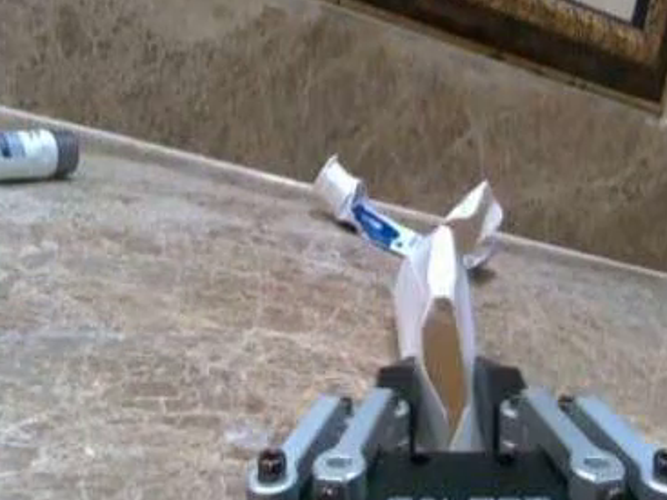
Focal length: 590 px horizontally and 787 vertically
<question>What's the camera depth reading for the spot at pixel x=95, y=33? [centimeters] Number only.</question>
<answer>49.2</answer>
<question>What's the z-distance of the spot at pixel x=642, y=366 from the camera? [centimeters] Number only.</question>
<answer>35.0</answer>
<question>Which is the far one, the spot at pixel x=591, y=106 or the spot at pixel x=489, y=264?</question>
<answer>spot at pixel x=591, y=106</answer>
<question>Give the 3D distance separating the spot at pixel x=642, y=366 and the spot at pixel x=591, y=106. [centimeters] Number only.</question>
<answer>26.3</answer>
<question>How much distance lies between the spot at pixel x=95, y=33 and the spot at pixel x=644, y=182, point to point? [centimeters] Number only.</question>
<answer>52.0</answer>
